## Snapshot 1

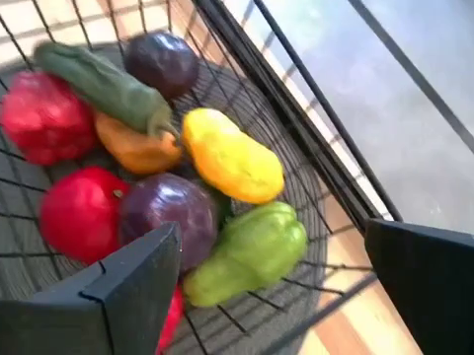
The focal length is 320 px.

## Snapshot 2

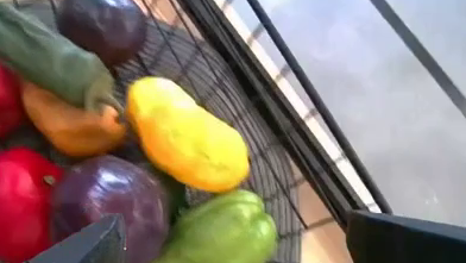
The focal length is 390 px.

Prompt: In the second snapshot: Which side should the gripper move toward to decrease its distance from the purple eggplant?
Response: Left

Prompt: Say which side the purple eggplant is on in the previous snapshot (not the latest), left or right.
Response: Left

